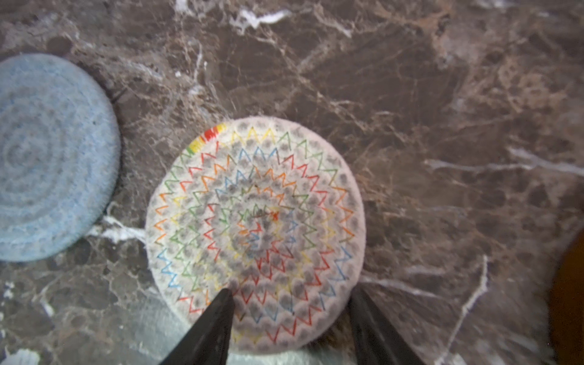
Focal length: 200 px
how far away is the point at column 336, row 209 from the camera in this shot
(Unit: cm) A rough figure will do. Return JSON.
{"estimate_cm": 9}
How far back from the lens is the point at column 265, row 318 (cm)? A rough figure will do. Return JSON.
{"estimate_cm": 9}
depth from camera for the point at column 342, row 302
(Unit: cm) A rough figure will do. Return JSON.
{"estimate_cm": 9}
Estimate the distance between the camera and the point at column 256, row 237. (Unit: cm) A rough figure will do. Return JSON.
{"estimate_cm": 10}
what is distance of the point at column 522, row 32 to the camera
(Unit: cm) A rough figure will do. Return JSON.
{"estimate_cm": 10}
